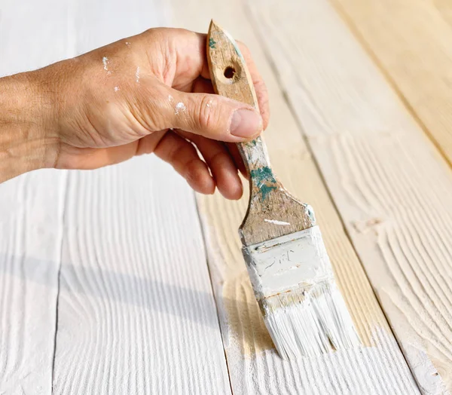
Seen from the camera, the wooden handle at [254, 152] lies at a depth of 521 millimetres.
Of the worn brush at [282, 236] and the spot at [278, 136], the camera is farther from the spot at [278, 136].
The spot at [90, 114] lies at roughly 519 millimetres from the camera.
